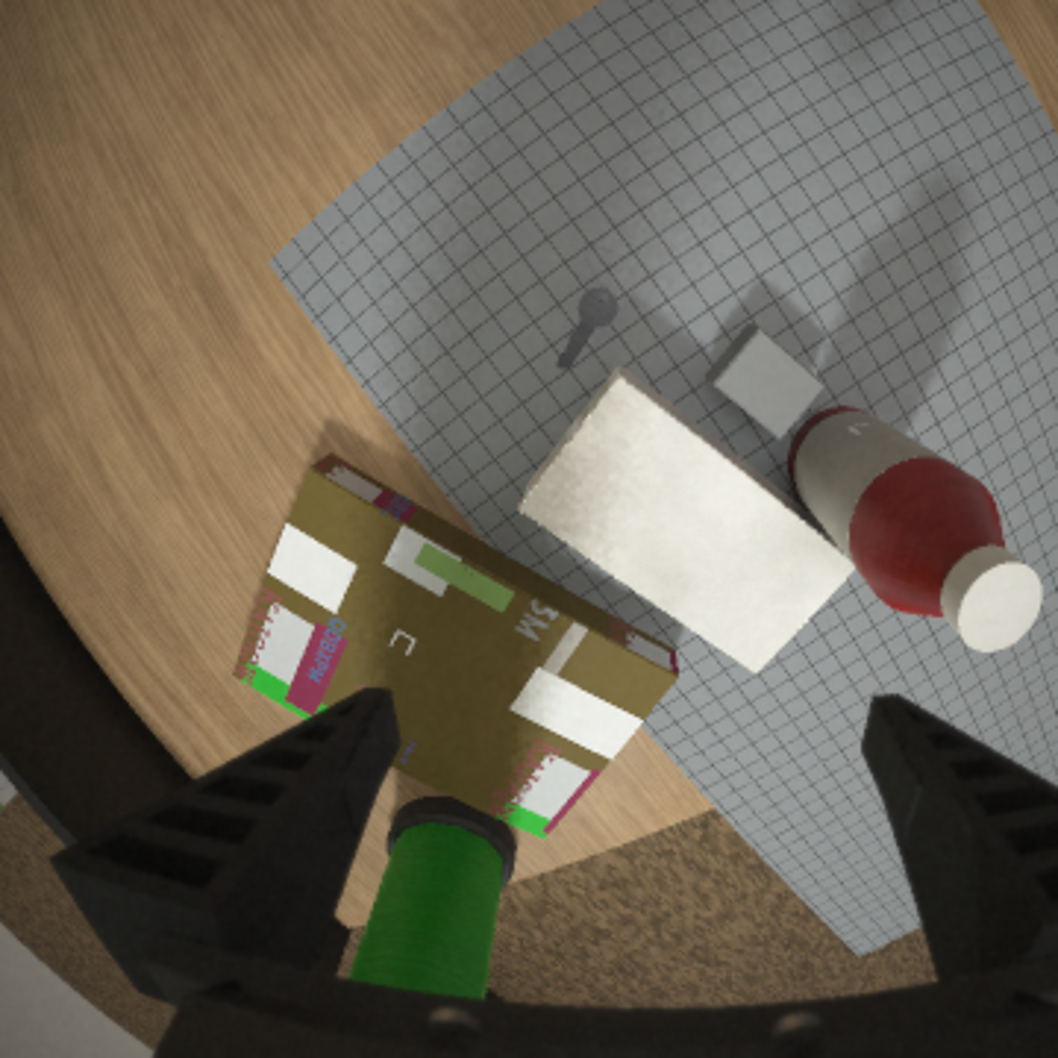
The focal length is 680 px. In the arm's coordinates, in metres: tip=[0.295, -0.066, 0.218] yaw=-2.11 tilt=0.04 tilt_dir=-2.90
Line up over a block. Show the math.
Block: pixel (765, 380)
Going straight down, the gripper lands at: (624, 465)
Offset right in the image ≈ 0.062 m
Offset up in the image ≈ 0.036 m
Image right, in the arm's axes = (cos(yaw), sin(yaw)) = (cos(-2.11), sin(-2.11)) = (-0.513, -0.858)
Image up, in the arm's axes = (-sin(yaw), cos(yaw)) = (0.858, -0.513)
Move = offset right · image right + offset up · image up = 0.062 · (-0.513, -0.858) + 0.036 · (0.858, -0.513) = (-0.001, -0.072) m
New position = tip + move = (0.295, -0.066) + (-0.001, -0.072) = (0.294, -0.138) m
Length of the move = √((-0.001)² + (-0.072)²) = 0.072 m
Lined up before moving (within 0.02 m)? 0.072 ≥ 0.02, so no
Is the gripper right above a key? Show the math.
Key: pixel (589, 321)
Going straight down, the gripper lands at: (624, 465)
Offset right in the image ≈ -0.017 m
Offset up in the image ≈ 0.059 m
Image right, in the arm's axes = (cos(yaw), sin(yaw)) = (cos(-2.11), sin(-2.11)) = (-0.513, -0.858)
Image up, in the arm's axes = (-sin(yaw), cos(yaw)) = (0.858, -0.513)
Move = offset right · image right + offset up · image up = -0.017 · (-0.513, -0.858) + 0.059 · (0.858, -0.513) = (0.059, -0.016) m
New position = tip + move = (0.295, -0.066) + (0.059, -0.016) = (0.354, -0.082) m
Length of the move = √(0.059² + (-0.016)²) = 0.061 m
Lined up (within 0.02 m)? 0.061 ≥ 0.02, so no
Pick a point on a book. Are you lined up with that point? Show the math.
Book: pixel (448, 648)
Going straight down, the gripper lands at: (624, 465)
Offset right in the image ≈ -0.091 m
Offset up in the image ≈ -0.102 m
Image right, in the arm's axes = (cos(yaw), sin(yaw)) = (cos(-2.11), sin(-2.11)) = (-0.513, -0.858)
Image up, in the arm's axes = (-sin(yaw), cos(yaw)) = (0.858, -0.513)
Move = offset right · image right + offset up · image up = -0.091 · (-0.513, -0.858) + (-0.102) · (0.858, -0.513) = (-0.041, 0.130) m
New position = tip + move = (0.295, -0.066) + (-0.041, 0.130) = (0.254, 0.064) m
Length of the move = √((-0.041)² + 0.130²) = 0.136 m
Lined up (within 0.02 m)? 0.136 ≥ 0.02, so no
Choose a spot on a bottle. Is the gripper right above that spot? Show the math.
Bottle: pixel (915, 527)
Going straight down, the gripper lands at: (624, 465)
Offset right in the image ≈ 0.094 m
Offset up in the image ≈ 0.004 m
Image right, in the arm's axes = (cos(yaw), sin(yaw)) = (cos(-2.11), sin(-2.11)) = (-0.513, -0.858)
Image up, in the arm's axes = (-sin(yaw), cos(yaw)) = (0.858, -0.513)
Move = offset right · image right + offset up · image up = 0.094 · (-0.513, -0.858) + 0.004 · (0.858, -0.513) = (-0.045, -0.083) m
New position = tip + move = (0.295, -0.066) + (-0.045, -0.083) = (0.250, -0.149) m
Length of the move = √((-0.045)² + (-0.083)²) = 0.094 m
Lined up (within 0.02 m)? 0.094 ≥ 0.02, so no
